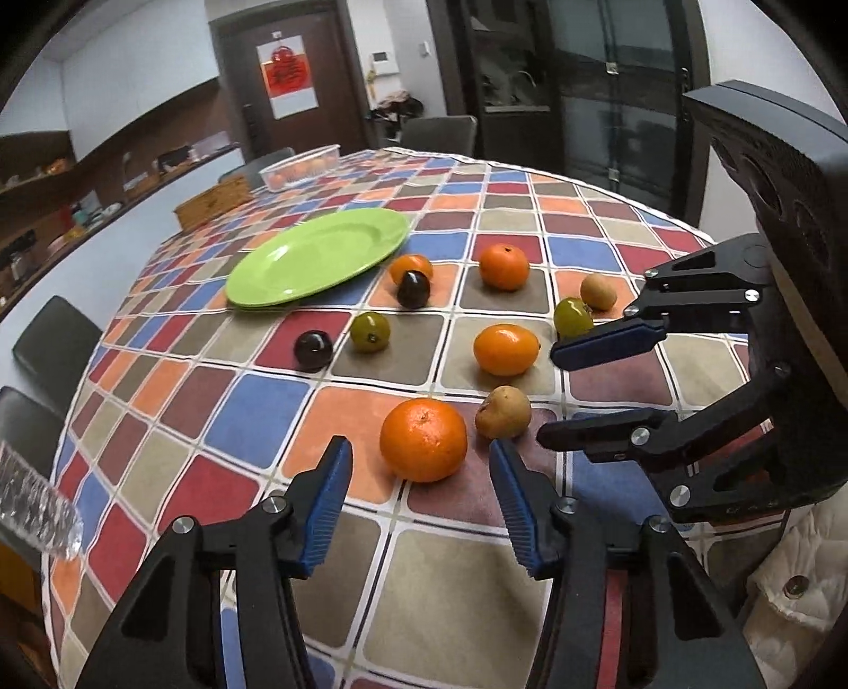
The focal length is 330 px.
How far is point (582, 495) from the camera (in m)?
0.13
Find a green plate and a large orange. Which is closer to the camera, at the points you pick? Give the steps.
Green plate: at (318, 255), depth ~ 35.2 cm
Large orange: at (424, 440), depth ~ 13.2 cm
Compare the depths: 13.2 < 35.2
Closer: large orange
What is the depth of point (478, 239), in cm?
32.3
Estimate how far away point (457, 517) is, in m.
0.14
